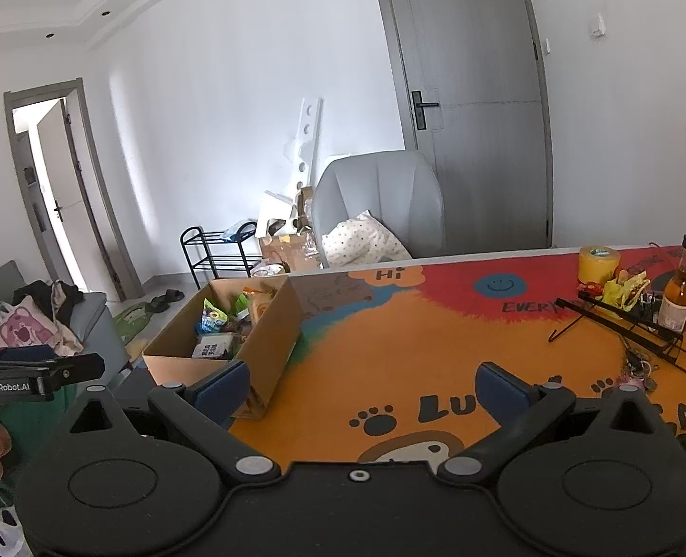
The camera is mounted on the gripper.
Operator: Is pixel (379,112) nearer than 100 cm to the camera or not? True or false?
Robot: false
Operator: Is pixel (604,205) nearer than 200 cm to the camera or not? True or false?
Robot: true
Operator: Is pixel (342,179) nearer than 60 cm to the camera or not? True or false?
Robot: false
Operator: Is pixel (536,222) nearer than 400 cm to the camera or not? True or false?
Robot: true
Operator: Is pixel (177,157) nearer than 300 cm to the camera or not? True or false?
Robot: true
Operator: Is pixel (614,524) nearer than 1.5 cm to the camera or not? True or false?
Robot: false
